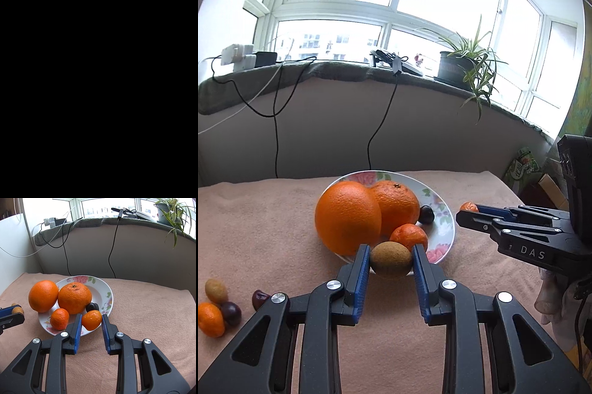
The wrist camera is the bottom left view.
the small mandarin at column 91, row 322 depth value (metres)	0.110
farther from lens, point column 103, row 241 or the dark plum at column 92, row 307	point column 103, row 241
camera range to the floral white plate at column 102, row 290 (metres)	0.224
